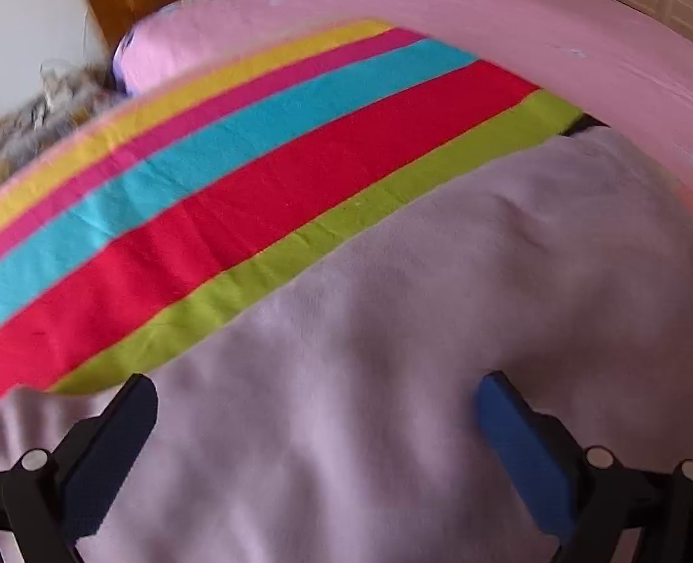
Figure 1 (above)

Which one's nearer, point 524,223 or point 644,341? point 644,341
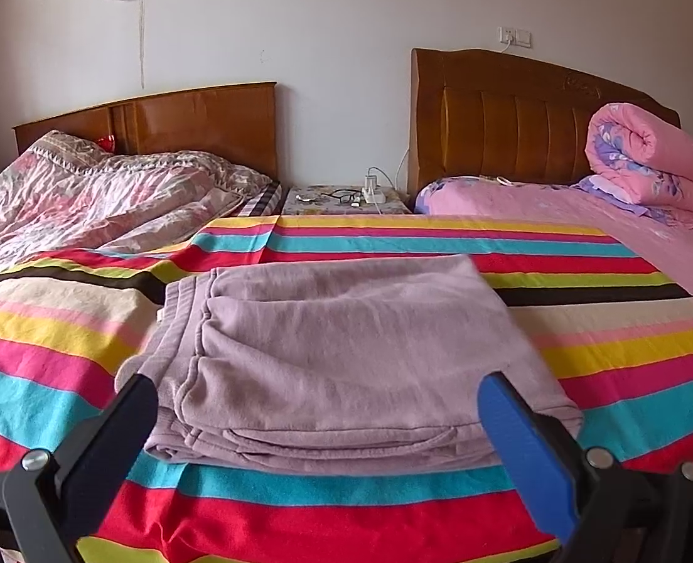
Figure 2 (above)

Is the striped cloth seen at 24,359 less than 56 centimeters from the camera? yes
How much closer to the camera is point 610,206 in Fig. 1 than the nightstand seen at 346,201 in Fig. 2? 139.3 centimeters
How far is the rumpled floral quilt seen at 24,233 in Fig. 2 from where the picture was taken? ~103.4 centimeters
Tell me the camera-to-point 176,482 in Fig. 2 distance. ~21.6 centimeters
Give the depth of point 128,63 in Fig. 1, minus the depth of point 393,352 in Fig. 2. 49.1 centimeters
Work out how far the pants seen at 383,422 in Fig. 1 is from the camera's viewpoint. ~12.3 centimeters
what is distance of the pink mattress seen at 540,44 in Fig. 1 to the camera ~58.0 centimeters
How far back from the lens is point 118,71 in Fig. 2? ~144.0 centimeters
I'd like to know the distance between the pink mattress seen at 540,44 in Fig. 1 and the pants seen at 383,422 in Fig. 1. ~77.0 centimeters
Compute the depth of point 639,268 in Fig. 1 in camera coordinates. ~13.8 centimeters
